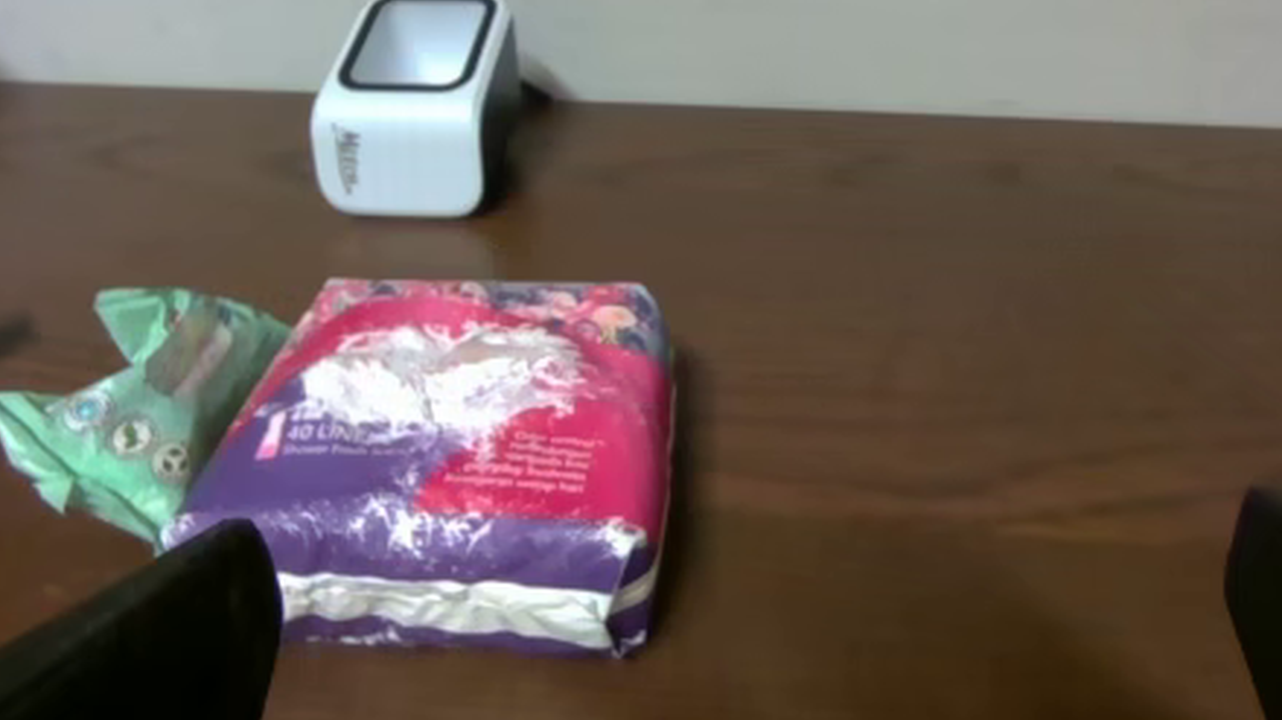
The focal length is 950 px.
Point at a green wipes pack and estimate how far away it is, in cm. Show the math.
Location: (109, 444)
Edge pixels: (44, 497), (175, 290)
Size in the image = sqrt((175 - 44)^2 + (497 - 290)^2) = 245 px
Real size ≈ 7.9 cm
Depth = focal length * real size / size in the image = 950 * 7.9 / 245 = 30.6 cm
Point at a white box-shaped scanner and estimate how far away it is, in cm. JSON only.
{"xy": [421, 94], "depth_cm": 47.0}
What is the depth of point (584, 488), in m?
0.255
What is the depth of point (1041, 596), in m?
0.291
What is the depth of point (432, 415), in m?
0.274
